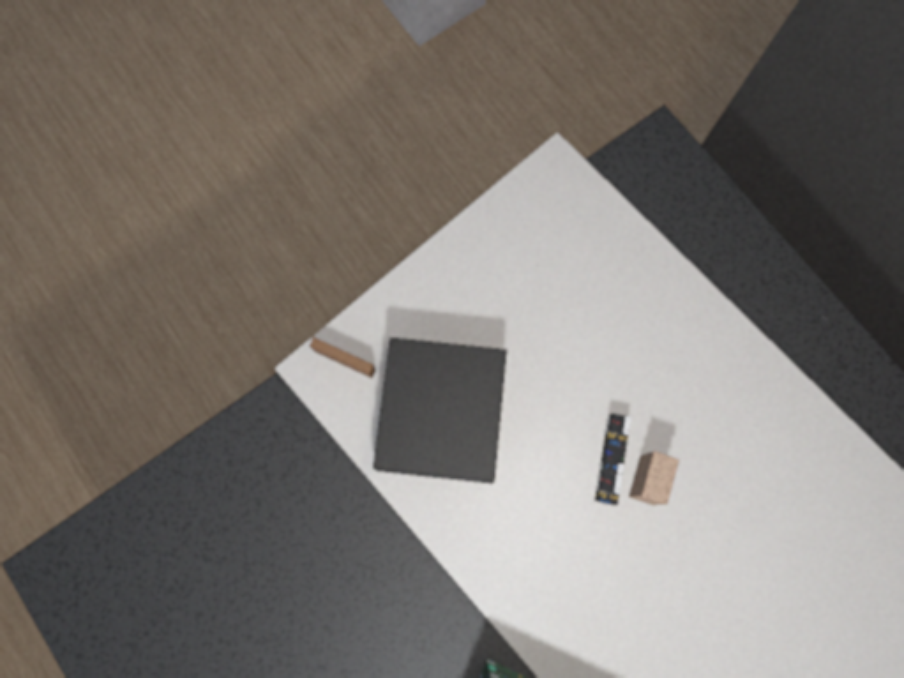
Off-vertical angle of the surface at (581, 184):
90°
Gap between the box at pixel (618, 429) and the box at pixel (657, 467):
0.013 m
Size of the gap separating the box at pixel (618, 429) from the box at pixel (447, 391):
0.100 m
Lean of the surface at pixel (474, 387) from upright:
90°
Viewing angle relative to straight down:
13°
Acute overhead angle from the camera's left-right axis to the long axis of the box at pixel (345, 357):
25°
